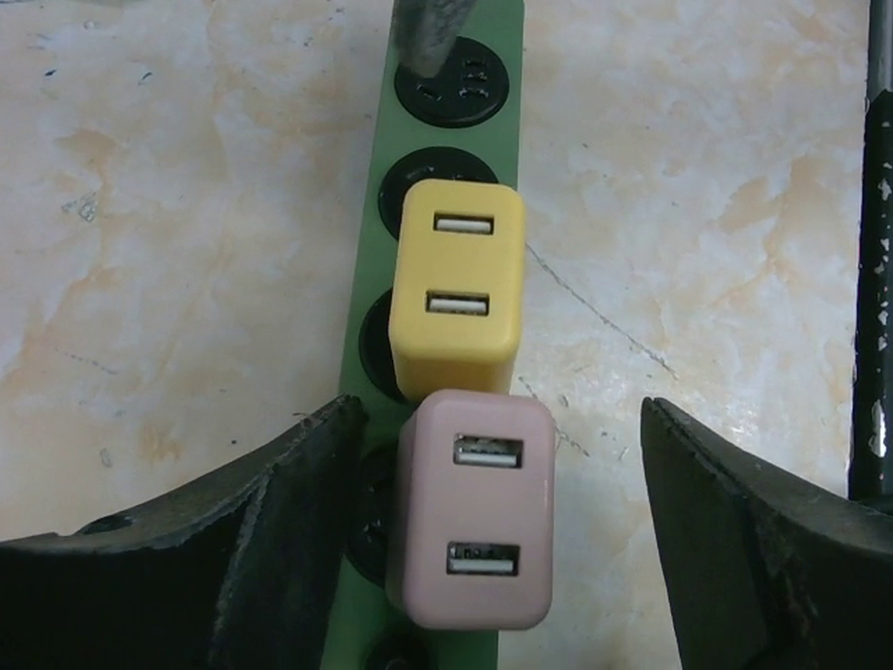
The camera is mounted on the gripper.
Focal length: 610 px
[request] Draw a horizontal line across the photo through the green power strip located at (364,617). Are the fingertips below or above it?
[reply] Above
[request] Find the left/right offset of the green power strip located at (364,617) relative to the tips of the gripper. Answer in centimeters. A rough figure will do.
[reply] Left: 3 cm
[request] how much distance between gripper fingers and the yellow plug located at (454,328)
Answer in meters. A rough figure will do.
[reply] About 0.04 m
